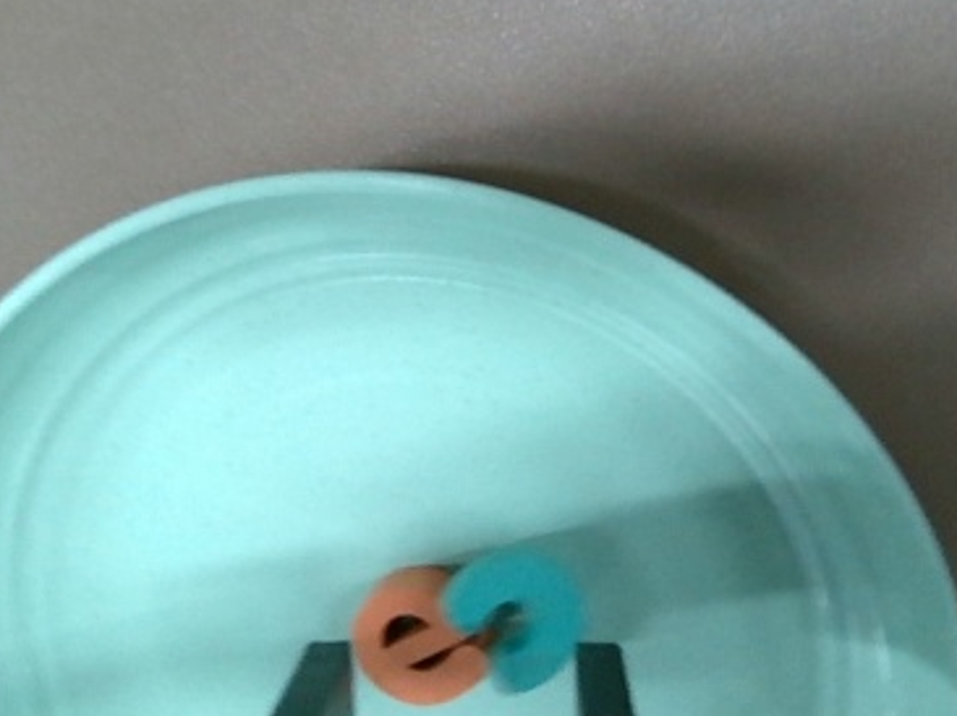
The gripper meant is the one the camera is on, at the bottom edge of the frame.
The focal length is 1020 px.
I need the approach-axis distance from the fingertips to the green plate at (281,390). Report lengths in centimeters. 2.6 cm.
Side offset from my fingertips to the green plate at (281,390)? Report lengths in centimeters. 3.4 cm left.
